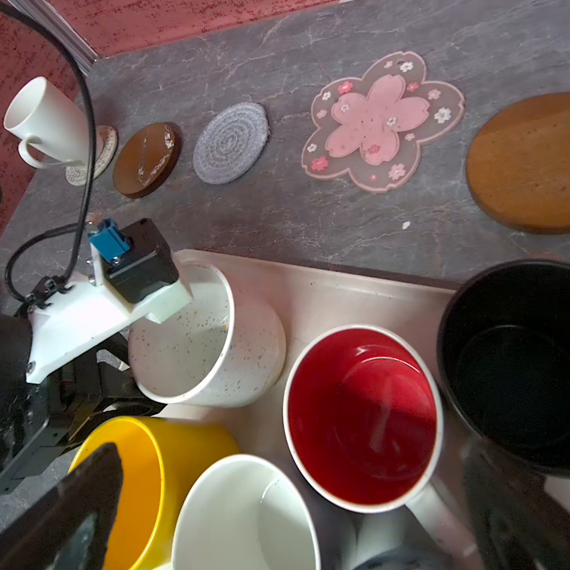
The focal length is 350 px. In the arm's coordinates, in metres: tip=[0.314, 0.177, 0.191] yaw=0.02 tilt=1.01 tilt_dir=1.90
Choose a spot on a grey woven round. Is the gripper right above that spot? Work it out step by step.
Grey woven round: at (236, 133)
Spot straight below the gripper: (396, 465)
Gap right in the picture ≈ -0.144 m
Gap up in the picture ≈ 0.328 m
Picture right, in the arm's axes = (cos(yaw), sin(yaw)) = (cos(0.02), sin(0.02)) = (1.000, 0.020)
Picture up, in the arm's axes = (-sin(yaw), cos(yaw)) = (-0.020, 1.000)
Move = gap right * picture right + gap up * picture up = -0.144 * (1.000, 0.020) + 0.328 * (-0.020, 1.000) = (-0.151, 0.325) m
Target = tip + move = (0.314, 0.177) + (-0.151, 0.325) = (0.163, 0.502) m
Distance to move = sqrt((-0.151)^2 + 0.325^2) = 0.358 m
Lined up (within 0.02 m)? 0.358 >= 0.02, so no
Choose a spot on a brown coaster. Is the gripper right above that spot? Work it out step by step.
Brown coaster: at (559, 157)
Spot straight below the gripper: (396, 465)
Gap right in the picture ≈ 0.140 m
Gap up in the picture ≈ 0.185 m
Picture right, in the arm's axes = (cos(yaw), sin(yaw)) = (cos(0.02), sin(0.02)) = (1.000, 0.020)
Picture up, in the arm's axes = (-sin(yaw), cos(yaw)) = (-0.020, 1.000)
Move = gap right * picture right + gap up * picture up = 0.140 * (1.000, 0.020) + 0.185 * (-0.020, 1.000) = (0.136, 0.188) m
Target = tip + move = (0.314, 0.177) + (0.136, 0.188) = (0.450, 0.365) m
Distance to move = sqrt(0.136^2 + 0.188^2) = 0.232 m
Lined up (within 0.02 m)? 0.232 >= 0.02, so no
